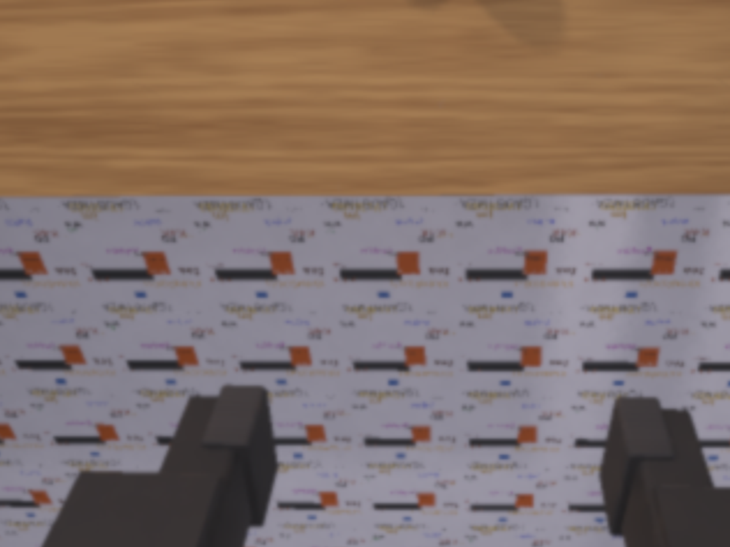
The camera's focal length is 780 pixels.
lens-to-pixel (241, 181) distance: 15.7 inches
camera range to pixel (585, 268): 47.3 inches
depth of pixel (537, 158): 14.5 inches
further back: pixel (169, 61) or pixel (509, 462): pixel (509, 462)
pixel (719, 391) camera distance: 52.1 inches
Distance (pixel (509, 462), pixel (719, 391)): 16.7 inches
